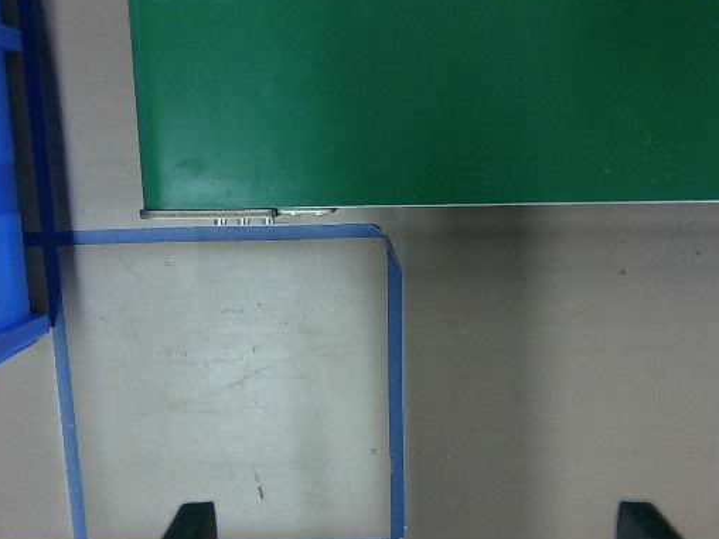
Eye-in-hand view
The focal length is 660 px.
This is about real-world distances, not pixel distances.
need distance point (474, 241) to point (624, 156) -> 11.7 cm
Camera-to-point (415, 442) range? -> 48.2 cm
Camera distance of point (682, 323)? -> 46.5 cm
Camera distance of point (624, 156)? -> 37.8 cm
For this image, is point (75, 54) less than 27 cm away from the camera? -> no
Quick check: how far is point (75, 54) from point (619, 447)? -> 47.1 cm
